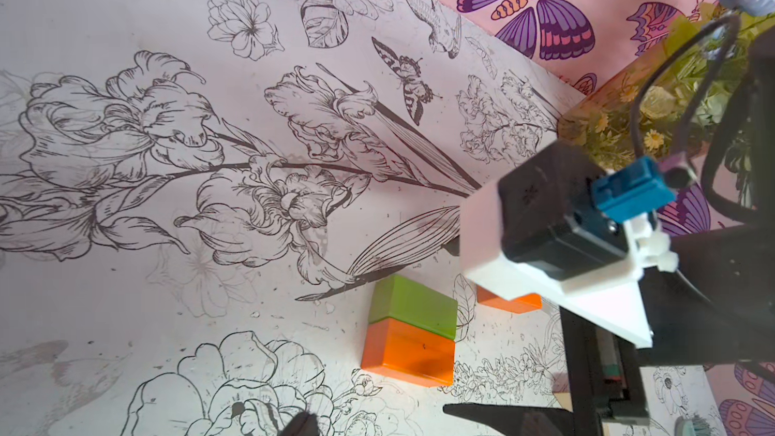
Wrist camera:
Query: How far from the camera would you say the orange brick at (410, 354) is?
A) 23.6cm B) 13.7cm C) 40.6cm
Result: A
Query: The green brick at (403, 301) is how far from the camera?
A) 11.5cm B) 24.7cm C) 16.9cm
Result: B
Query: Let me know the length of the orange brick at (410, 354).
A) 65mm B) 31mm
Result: A
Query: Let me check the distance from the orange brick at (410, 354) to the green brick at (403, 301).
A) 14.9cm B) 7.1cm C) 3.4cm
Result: C
